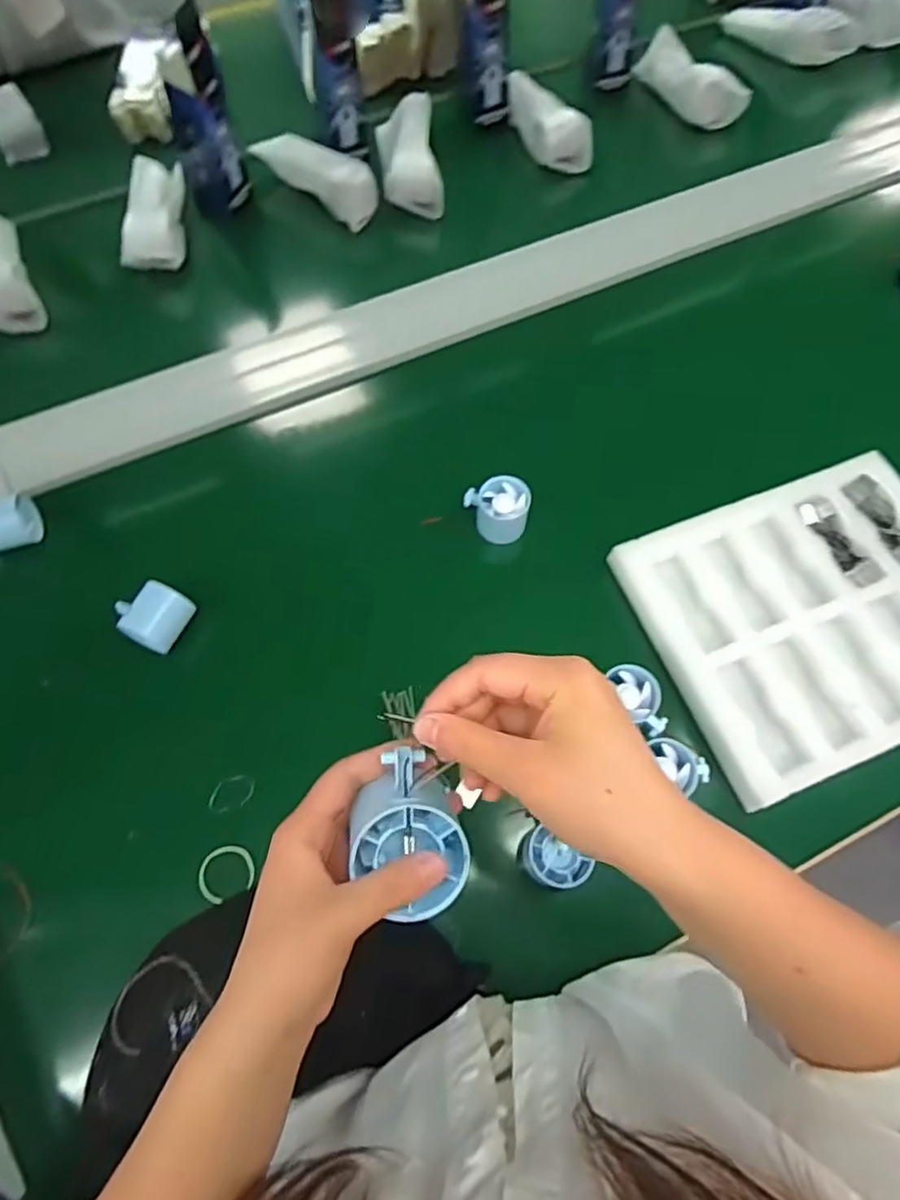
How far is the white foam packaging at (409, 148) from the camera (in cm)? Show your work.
Edges: (410, 93), (429, 220)
Real span ≈ 18.7 cm
Span in the image = √((429 - 410)² + (220 - 93)²) = 128 px
Focal length ≈ 650 px
Distance from the camera = focal length · real span / span in the image = 650 · 18.7 / 128 = 95.0 cm
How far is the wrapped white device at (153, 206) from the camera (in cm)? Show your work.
Edges: (148, 156), (146, 271)
Real span ≈ 15.7 cm
Span in the image = √((148 - 146)² + (271 - 156)²) = 115 px
Distance from the camera = focal length · real span / span in the image = 650 · 15.7 / 115 = 88.7 cm
